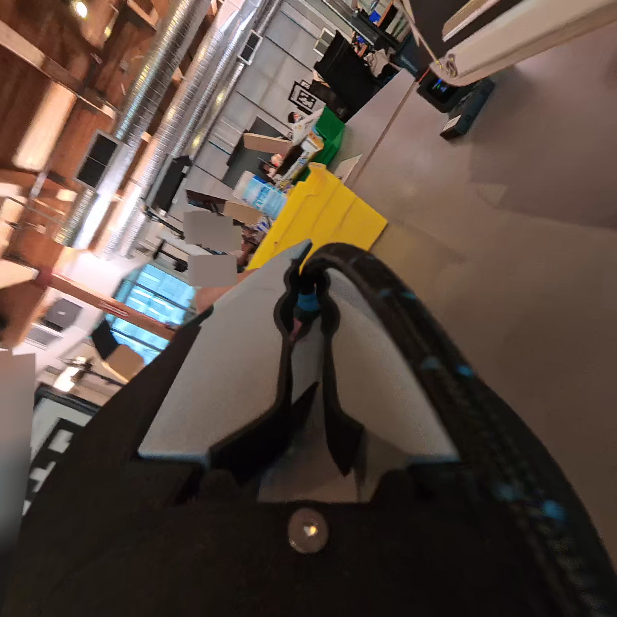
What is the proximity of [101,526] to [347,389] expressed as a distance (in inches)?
1.96

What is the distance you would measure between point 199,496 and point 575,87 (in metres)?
0.323

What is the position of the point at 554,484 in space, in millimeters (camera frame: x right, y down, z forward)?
(43, 31, 61)

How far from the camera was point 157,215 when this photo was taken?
1.688 meters

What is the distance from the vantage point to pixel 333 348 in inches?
3.53

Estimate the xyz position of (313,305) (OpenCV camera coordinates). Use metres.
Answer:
(0.003, -0.002, 0.210)

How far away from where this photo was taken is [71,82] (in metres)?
3.335

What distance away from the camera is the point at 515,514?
0.187ft

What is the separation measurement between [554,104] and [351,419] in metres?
0.292

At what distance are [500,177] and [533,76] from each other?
112 millimetres

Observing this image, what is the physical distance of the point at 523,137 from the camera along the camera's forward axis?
0.836 feet

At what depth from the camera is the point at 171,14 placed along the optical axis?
3.864 m

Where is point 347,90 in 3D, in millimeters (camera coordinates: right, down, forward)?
(232, -1284, 1967)

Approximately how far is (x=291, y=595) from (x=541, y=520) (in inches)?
1.61

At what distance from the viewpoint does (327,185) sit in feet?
1.241

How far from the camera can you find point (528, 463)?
0.210 feet

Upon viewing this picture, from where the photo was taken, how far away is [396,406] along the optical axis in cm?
7.4

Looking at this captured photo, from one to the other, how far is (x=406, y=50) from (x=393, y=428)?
0.501 metres
